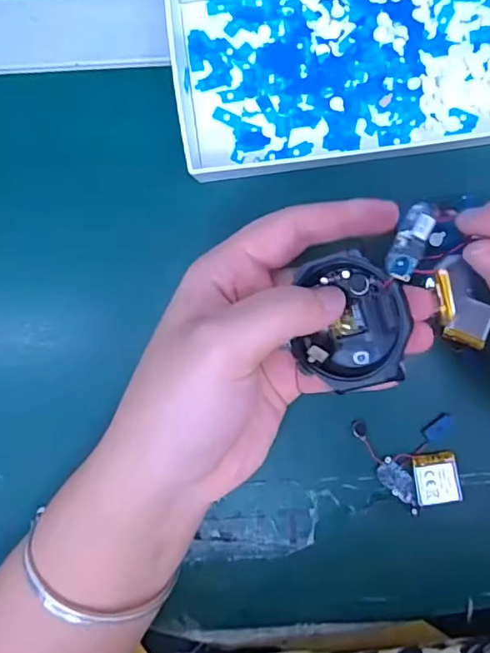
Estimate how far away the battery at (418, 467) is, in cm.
27.6
